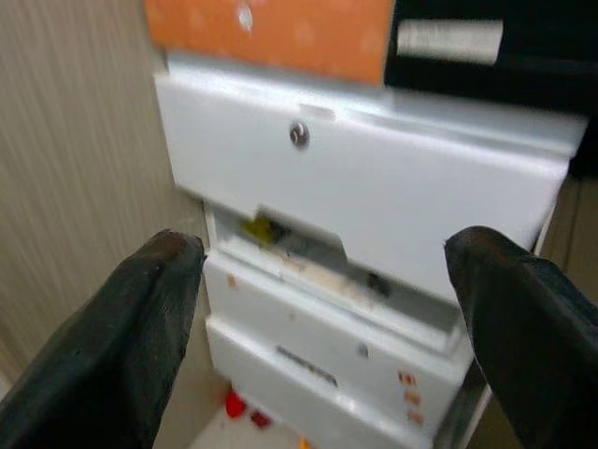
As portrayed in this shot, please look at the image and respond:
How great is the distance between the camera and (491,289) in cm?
8.1

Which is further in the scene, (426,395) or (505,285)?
(426,395)

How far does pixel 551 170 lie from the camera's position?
0.24m

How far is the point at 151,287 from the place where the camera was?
69mm

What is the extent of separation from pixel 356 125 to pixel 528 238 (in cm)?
14.3

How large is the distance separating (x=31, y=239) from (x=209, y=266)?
0.22 metres

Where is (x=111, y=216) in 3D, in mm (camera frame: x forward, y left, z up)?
(432, 210, 6)

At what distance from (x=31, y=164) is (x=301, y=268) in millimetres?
313

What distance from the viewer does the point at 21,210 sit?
0.36 meters

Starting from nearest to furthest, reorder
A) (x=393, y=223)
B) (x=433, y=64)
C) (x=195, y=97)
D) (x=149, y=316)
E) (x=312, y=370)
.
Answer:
1. (x=149, y=316)
2. (x=433, y=64)
3. (x=393, y=223)
4. (x=195, y=97)
5. (x=312, y=370)

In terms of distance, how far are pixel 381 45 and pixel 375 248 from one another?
160 mm

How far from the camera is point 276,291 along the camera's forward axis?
0.49 meters

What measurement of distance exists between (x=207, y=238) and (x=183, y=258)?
1.624ft

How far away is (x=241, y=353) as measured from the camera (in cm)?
60.6

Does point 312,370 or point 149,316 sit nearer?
point 149,316

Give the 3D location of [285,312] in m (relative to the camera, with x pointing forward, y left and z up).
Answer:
(0.499, 0.016, -0.119)

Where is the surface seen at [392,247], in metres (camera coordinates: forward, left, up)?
(0.320, -0.079, -0.022)

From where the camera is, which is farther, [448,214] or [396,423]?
[396,423]

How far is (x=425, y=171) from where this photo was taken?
276mm

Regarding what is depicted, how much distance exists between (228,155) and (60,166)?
6.38 inches

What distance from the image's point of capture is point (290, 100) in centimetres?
33.0

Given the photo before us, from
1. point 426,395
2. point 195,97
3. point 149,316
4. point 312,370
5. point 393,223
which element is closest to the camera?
point 149,316

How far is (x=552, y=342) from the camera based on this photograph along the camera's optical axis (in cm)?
6.3
